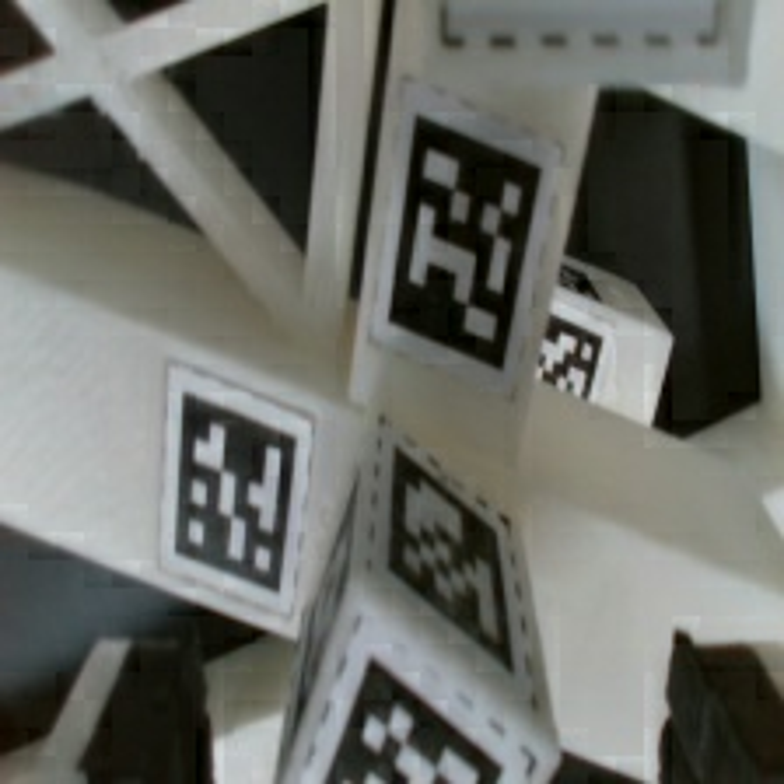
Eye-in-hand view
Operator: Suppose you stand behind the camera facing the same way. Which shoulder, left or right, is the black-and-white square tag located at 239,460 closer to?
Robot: Left.
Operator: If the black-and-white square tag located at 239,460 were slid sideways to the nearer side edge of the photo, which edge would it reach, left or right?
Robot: Left.
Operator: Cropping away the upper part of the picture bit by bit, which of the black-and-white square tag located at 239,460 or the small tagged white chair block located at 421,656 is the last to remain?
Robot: The small tagged white chair block.
